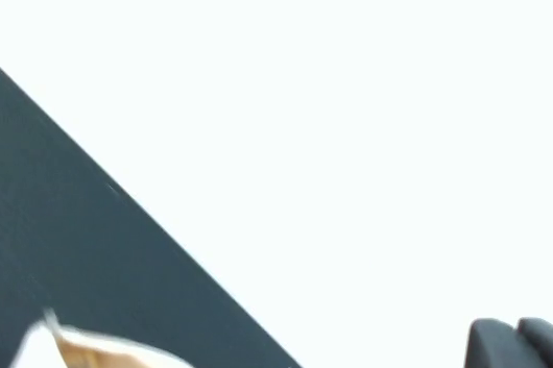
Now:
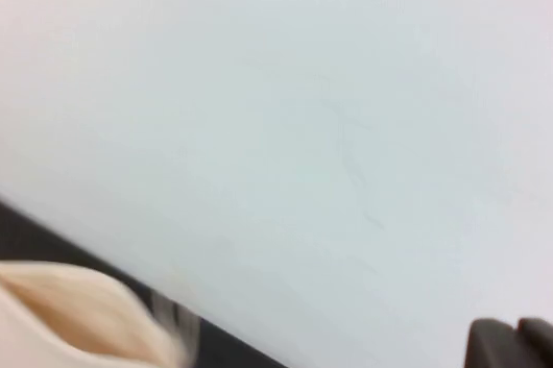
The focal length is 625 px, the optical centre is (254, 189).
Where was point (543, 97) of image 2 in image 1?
out of view
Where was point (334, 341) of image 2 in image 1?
out of view
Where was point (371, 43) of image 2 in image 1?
out of view
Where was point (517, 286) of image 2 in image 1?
out of view
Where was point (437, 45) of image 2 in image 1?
out of view
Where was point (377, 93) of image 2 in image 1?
out of view
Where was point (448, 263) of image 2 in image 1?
out of view
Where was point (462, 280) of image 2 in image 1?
out of view
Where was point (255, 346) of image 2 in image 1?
out of view
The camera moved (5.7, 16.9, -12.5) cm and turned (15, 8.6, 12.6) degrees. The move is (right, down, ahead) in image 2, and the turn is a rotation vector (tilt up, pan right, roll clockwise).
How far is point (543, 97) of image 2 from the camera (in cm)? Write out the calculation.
Match in image 1: out of view, so can't triangulate
Estimated depth ~ 43.5 cm
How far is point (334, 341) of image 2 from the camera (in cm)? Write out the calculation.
Match in image 1: out of view, so can't triangulate
Estimated depth ~ 58.2 cm
